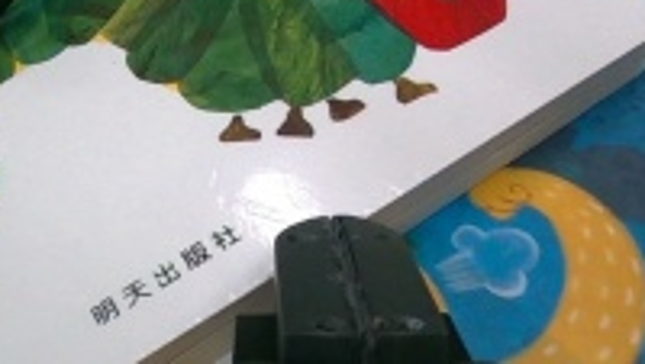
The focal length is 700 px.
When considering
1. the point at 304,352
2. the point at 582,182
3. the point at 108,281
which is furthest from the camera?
the point at 582,182

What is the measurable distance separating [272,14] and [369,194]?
47mm

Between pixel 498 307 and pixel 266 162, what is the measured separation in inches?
1.68

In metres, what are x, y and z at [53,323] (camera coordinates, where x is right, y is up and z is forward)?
(-0.037, -0.019, 0.092)

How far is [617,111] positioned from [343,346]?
3.16 inches

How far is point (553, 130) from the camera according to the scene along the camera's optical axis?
12.1 centimetres

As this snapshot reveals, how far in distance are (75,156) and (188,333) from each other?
3.9cm

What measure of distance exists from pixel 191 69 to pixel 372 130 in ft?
0.120

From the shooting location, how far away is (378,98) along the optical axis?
0.353 feet

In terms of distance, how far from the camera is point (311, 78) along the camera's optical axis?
0.373ft

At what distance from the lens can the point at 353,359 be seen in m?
0.072

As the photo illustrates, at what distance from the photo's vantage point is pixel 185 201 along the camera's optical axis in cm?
10.1

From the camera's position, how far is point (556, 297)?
0.110m

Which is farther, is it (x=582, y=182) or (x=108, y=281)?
(x=582, y=182)

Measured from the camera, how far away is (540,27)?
11.3 cm

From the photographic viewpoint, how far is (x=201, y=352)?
0.094m

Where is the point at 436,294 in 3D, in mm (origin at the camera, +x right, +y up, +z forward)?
(18, -18, 112)

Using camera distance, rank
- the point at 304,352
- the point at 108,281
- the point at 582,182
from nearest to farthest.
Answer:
the point at 304,352 → the point at 108,281 → the point at 582,182

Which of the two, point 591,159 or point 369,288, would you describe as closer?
point 369,288

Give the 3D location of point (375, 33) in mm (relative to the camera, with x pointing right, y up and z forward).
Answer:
(9, 24, 119)

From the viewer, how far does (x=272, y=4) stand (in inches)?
5.14
